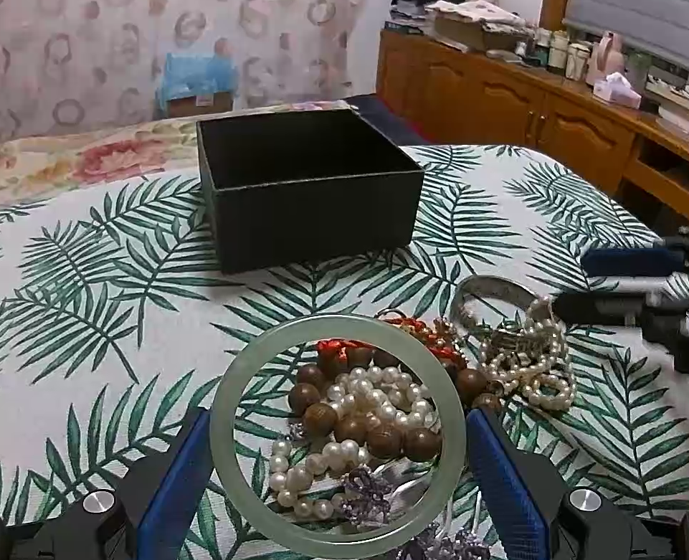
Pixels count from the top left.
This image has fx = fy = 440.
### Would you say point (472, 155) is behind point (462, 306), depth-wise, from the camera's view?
yes

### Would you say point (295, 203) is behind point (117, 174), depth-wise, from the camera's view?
no

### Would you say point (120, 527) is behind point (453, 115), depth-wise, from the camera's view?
no

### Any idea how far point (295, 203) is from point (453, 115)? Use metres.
1.772

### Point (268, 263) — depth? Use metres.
0.262

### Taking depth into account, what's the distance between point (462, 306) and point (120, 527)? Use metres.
0.219

